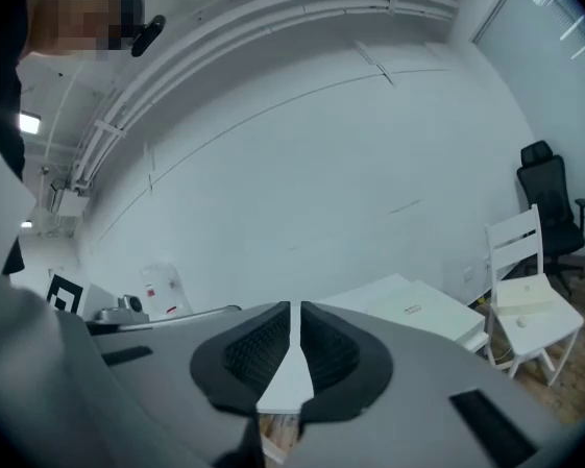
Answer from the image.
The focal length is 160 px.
Prompt: Please tell me the depth of the table near <370, 295> as seen from the camera. Use meters. Reply in plain English.
Response: From the lens, the table near <370, 295> is about 0.704 m away.

Prompt: Depth reading at the point at <272, 269> (meters)? Reply in plain English.
Response: The distance from the camera to the point at <272, 269> is 1.056 m.

Prompt: Find the real distance, not the image one, between the point at <183, 145> and the table near <370, 295>. Use meters. Reply in plain English.
Response: The distance separating the point at <183, 145> and the table near <370, 295> is roughly 1.835 m.

Prompt: How much farther from the viewer is the point at <191, 177> than the point at <272, 111> (meters)? Reply in plain English.
Response: The point at <191, 177> is farther from the camera than the point at <272, 111> by 0.176 m.

